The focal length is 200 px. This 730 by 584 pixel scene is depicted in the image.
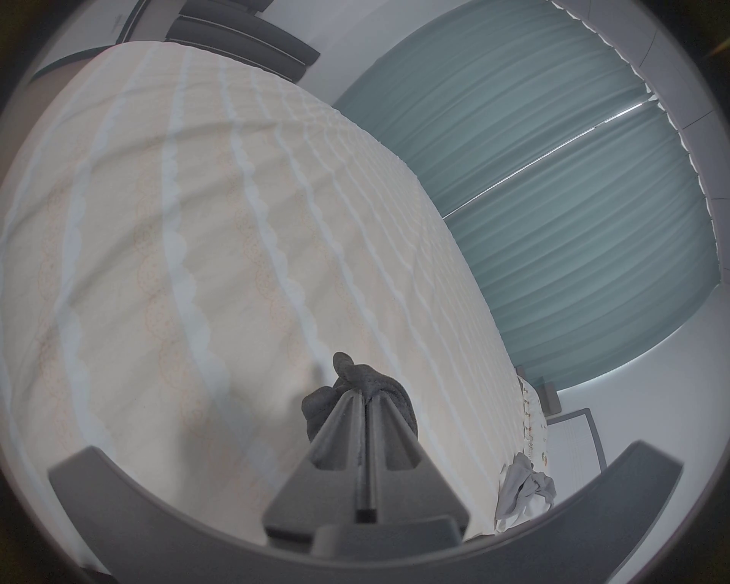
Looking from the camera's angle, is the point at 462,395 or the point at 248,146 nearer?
the point at 248,146

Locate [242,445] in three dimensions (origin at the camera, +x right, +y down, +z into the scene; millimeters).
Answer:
(-69, 87, 83)

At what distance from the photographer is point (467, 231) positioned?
4.258 feet

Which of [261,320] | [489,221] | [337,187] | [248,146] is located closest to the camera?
[261,320]

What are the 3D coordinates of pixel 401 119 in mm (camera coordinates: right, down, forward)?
(316, -1416, 1296)

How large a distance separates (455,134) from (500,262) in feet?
3.292

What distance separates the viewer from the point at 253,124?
19.3 cm

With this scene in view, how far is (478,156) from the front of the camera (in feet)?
3.620

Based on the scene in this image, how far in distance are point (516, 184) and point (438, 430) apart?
153.1 cm

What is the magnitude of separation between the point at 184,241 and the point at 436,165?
163.8cm

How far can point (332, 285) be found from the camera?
0.629 ft

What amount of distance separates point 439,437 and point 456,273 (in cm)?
57.1

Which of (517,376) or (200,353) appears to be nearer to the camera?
(200,353)

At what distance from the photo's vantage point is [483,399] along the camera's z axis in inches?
15.38

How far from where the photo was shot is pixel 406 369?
22.0cm

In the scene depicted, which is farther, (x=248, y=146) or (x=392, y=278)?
(x=392, y=278)

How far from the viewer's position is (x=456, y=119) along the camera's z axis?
1086mm

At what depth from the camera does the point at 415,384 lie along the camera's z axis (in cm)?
22.0

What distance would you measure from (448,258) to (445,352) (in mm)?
453

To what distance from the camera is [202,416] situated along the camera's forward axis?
0.248 ft

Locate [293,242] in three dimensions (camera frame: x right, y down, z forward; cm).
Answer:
(-6.5, -4.5, 17.6)

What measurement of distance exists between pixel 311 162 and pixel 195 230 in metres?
0.216

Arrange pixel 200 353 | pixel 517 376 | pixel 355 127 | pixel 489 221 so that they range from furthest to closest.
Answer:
pixel 489 221, pixel 517 376, pixel 355 127, pixel 200 353
